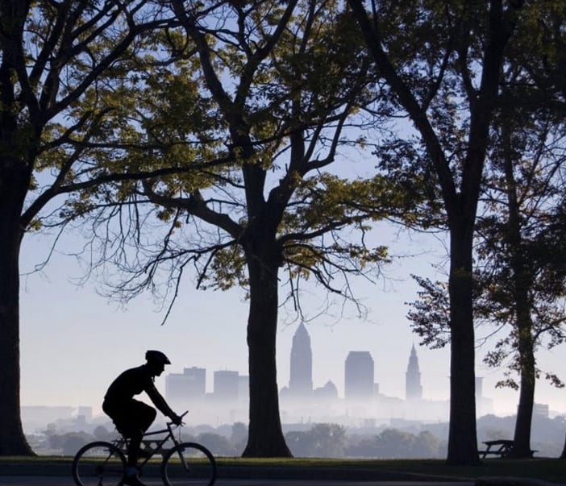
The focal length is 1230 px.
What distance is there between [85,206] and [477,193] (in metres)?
10.6

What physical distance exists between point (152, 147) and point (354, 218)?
8891 millimetres

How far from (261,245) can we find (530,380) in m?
8.53

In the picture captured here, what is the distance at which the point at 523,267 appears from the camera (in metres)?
26.8

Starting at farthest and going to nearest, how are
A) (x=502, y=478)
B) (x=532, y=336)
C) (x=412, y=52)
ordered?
(x=532, y=336) > (x=412, y=52) > (x=502, y=478)

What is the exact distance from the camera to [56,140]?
89.7 ft

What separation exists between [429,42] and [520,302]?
6317mm

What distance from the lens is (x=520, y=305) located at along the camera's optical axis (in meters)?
28.4

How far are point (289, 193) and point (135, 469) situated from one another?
65.4ft

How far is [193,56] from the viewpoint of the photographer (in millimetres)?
36875

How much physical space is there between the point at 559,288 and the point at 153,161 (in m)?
9.72

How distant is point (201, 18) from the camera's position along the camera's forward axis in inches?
1188

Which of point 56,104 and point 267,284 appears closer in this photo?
point 56,104

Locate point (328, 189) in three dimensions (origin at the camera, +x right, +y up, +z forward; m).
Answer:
(1.29, 1.53, 35.02)

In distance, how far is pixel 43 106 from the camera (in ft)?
90.5

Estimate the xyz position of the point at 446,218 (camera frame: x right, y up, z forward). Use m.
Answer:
(4.30, 0.64, 32.52)

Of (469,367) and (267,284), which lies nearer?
(469,367)

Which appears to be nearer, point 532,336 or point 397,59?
point 397,59

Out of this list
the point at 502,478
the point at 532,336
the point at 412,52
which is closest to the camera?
the point at 502,478

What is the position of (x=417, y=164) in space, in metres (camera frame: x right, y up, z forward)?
(2.96, 1.74, 27.21)

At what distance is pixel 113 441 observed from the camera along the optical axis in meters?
15.5

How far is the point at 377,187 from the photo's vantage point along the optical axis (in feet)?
108

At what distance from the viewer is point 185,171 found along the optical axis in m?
28.1
